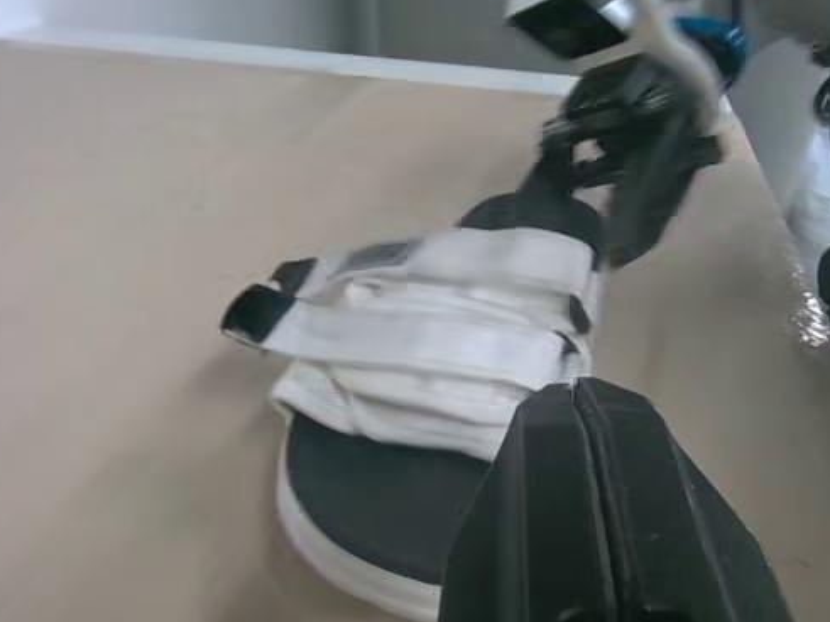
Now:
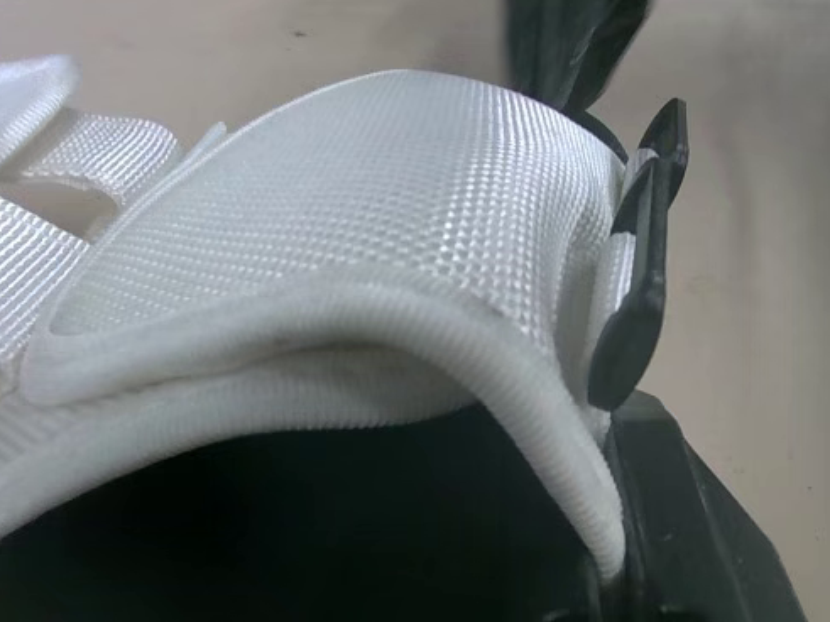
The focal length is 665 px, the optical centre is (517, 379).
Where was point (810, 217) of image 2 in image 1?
[715, 420]
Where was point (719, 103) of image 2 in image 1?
[656, 324]
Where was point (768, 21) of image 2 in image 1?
[700, 249]
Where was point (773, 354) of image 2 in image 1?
hidden
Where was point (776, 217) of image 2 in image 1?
[690, 420]
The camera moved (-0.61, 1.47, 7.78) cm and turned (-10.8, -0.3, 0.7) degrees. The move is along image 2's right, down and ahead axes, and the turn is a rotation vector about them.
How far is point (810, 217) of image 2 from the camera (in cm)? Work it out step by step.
Same point in image 1: (715, 420)
Lens distortion: small
Corrected for the turn = (715, 420) rotated by (10.8, 0.3, -0.7) degrees = (720, 292)
Parallax in x = 720 − 810 = -90 px
Pixels from centre = 720 − 517 = 203 px
Depth = (focal length × move right − pixels from centre × move ahead) ÷ parallax = (665 × (-0.61) − 203 × 7.78) ÷ (-90) = (-405.65 − 1579.34) ÷ (-90) = -1984.99 ÷ (-90) = 22.1 cm
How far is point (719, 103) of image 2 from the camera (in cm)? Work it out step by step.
Same point in image 1: (656, 324)
Lens distortion: small
Corrected for the turn = (656, 324) rotated by (10.8, 0.3, -0.7) degrees = (663, 192)
Parallax in y = 192 − 103 = 89 px
Pixels from centre = 192 − 379 = -187 px
Depth = (focal length × move down − pixels from centre × move ahead) ÷ parallax = (665 × 1.47 − (-187) × 7.78) ÷ 89 = (977.55 − (-1454.86)) ÷ 89 = 2432.41 ÷ 89 = 27.3 cm
